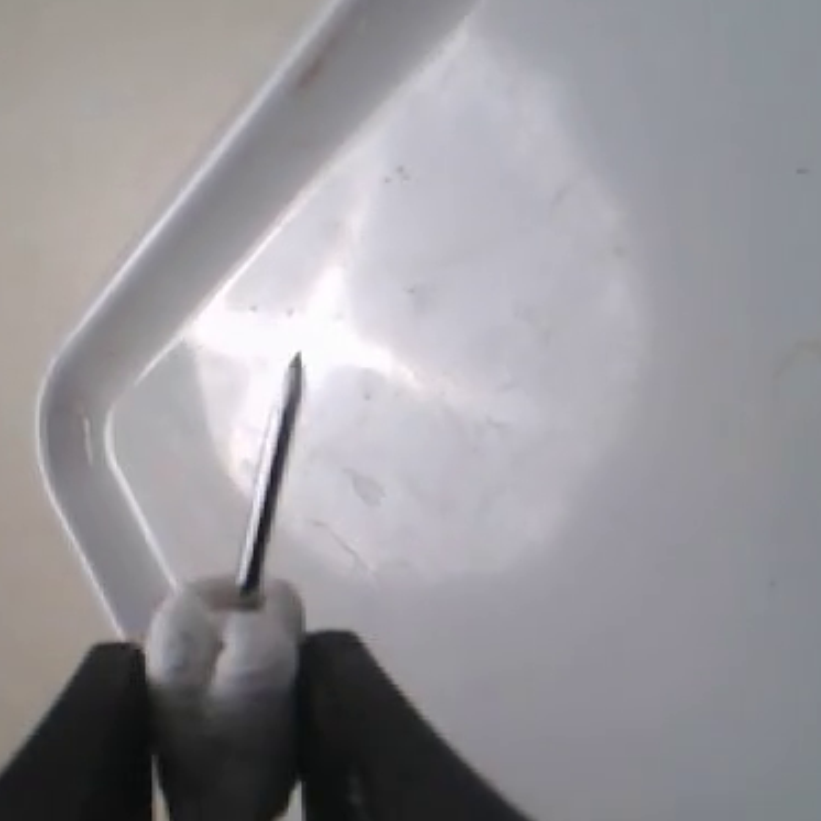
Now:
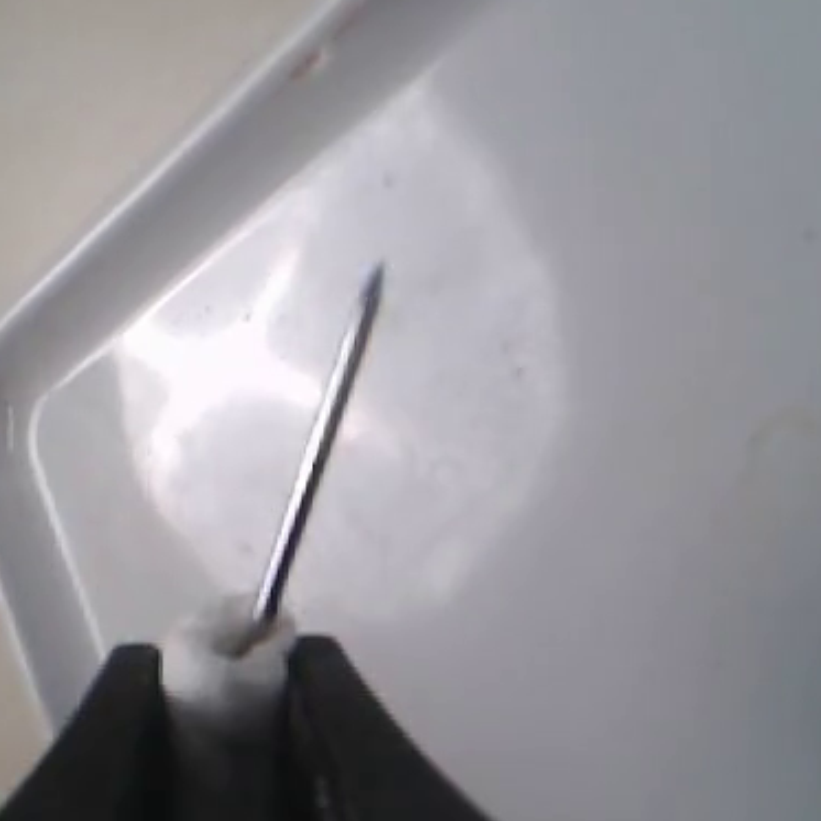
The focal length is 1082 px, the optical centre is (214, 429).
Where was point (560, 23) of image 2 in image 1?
[545, 0]
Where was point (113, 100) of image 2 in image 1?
[142, 121]
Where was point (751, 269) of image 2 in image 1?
[753, 212]
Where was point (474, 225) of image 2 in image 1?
[489, 200]
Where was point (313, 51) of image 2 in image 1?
[319, 56]
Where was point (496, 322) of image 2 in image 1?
[521, 289]
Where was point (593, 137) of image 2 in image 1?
[590, 104]
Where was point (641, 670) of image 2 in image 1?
[697, 600]
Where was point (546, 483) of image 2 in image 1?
[587, 435]
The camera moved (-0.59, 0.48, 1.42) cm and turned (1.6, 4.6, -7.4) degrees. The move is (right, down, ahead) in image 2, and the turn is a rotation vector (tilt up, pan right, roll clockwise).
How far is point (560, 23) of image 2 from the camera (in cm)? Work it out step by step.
Same point in image 1: (545, 0)
Lens distortion: small
Corrected for the turn = (545, 0) rotated by (-1.6, -4.6, 7.4) degrees = (498, 83)
Shift in x = 498 - 560 = -62 px
Pixels from centre = 498 - 214 = 284 px
Depth = (focal length * move right - pixels from centre * move ahead) / shift = (1082 * (-0.59) - 284 * 1.42) / (-62) = (-638.38 - 403.28) / (-62) = -1041.66 / (-62) = 16.8 cm
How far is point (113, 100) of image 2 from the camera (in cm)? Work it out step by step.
Same point in image 1: (142, 121)
Lens distortion: small
Corrected for the turn = (142, 121) rotated by (-1.6, -4.6, 7.4) degrees = (94, 139)
Shift in y = 139 - 100 = 39 px
Pixels from centre = 139 - 429 = -290 px
Depth = (focal length * move down - pixels from centre * move ahead) / shift = (1082 * 0.48 - (-290) * 1.42) / 39 = (519.36 - (-411.8)) / 39 = 931.16 / 39 = 23.9 cm
